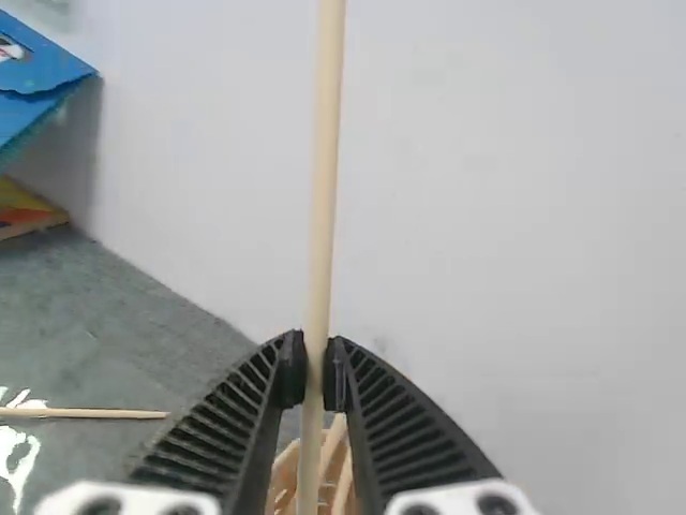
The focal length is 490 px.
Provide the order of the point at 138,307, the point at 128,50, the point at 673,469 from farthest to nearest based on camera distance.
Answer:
the point at 138,307, the point at 128,50, the point at 673,469

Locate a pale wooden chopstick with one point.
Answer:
(323,193)

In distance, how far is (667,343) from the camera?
320 millimetres

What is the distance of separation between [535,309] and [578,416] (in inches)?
3.60

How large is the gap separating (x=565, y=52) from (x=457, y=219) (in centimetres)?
12.3

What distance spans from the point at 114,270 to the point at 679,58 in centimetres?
51.3

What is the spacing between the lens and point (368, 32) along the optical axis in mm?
332

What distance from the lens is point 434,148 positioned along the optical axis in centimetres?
34.1

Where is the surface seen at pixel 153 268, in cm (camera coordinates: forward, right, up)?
(52.0, -19.5, -1.8)

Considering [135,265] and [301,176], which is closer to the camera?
[301,176]

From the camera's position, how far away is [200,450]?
86 mm

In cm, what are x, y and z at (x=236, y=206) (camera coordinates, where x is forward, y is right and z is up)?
(43.8, -9.0, 4.1)

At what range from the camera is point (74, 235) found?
1.831 ft

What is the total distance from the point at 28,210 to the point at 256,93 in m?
0.34

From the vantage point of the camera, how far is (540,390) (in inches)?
14.62

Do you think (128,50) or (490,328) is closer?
(490,328)

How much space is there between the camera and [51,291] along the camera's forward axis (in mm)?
477

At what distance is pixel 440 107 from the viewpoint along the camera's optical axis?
1.082 feet
